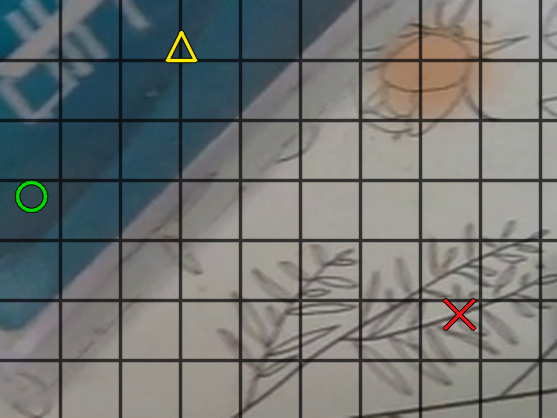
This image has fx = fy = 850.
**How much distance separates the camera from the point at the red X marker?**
123 mm.

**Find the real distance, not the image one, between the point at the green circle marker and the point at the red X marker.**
62 mm.

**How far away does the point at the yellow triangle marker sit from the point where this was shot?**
114 mm.

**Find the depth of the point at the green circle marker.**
107 mm.

